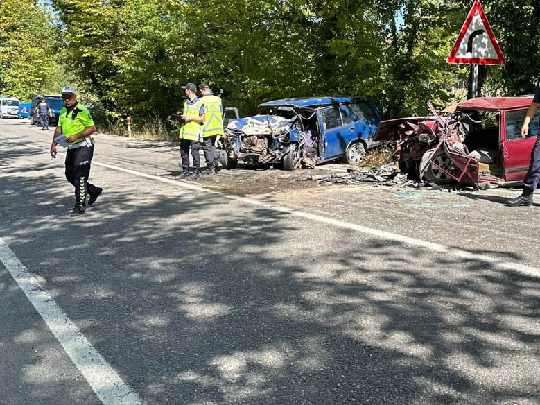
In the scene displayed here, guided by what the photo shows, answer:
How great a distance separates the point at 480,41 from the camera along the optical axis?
9.40 m

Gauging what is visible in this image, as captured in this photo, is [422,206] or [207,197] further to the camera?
[207,197]

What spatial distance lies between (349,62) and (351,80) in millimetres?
672

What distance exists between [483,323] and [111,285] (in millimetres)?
3151

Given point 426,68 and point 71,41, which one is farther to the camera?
point 71,41

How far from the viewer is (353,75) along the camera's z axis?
49.0 feet

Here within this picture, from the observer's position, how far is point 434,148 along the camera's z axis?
9507 millimetres

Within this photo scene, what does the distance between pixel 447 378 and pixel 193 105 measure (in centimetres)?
933

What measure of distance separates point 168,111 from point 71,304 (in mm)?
23702

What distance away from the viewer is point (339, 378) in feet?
10.8

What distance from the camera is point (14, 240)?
7143 millimetres

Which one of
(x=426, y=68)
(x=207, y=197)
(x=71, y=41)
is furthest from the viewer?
(x=71, y=41)

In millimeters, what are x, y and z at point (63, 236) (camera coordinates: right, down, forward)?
(-2507, 412, 7238)

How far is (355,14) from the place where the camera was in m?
13.9

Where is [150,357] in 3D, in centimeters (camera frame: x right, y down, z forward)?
(-76, 99, 375)

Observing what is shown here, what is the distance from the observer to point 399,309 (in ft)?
14.0

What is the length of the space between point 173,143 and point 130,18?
7.60m

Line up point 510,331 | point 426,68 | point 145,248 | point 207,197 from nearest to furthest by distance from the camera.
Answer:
point 510,331, point 145,248, point 207,197, point 426,68

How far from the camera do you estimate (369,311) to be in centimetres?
426

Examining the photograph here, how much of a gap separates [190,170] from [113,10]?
17734 mm

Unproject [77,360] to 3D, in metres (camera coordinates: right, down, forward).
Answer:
(-1.22, 1.01, 3.77)

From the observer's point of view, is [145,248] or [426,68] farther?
[426,68]

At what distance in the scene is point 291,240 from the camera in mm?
6455
